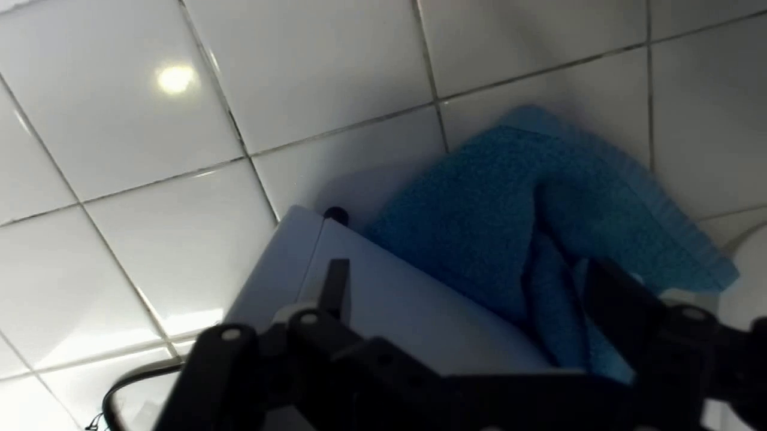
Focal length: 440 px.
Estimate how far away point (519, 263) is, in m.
0.251
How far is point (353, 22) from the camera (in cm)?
22.4
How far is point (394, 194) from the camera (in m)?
0.266
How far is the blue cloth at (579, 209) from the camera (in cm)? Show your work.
Actual span ~ 11.5 cm
Opposite edges: (505, 319), (620, 150)
Span in pixels = sqrt((620 - 505)**2 + (319 - 150)**2) = 204 px
Distance from the camera = focal length * actual span / span in pixels = 440 * 11.5 / 204 = 24.8 cm
